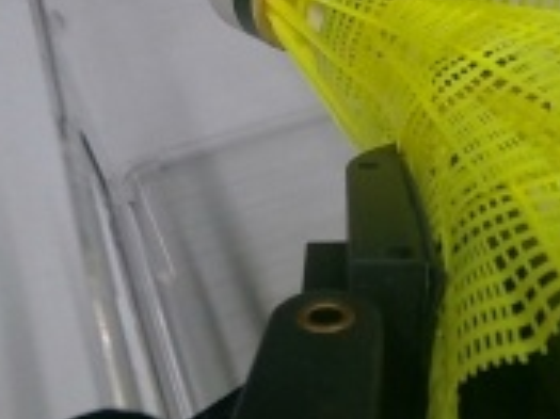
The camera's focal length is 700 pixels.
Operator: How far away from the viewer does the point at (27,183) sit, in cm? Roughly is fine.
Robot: 22
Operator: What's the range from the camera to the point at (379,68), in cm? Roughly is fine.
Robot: 12
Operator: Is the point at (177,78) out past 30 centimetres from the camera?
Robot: no
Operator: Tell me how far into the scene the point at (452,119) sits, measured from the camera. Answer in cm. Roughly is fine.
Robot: 9
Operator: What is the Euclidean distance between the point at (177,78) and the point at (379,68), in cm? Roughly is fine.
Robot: 14
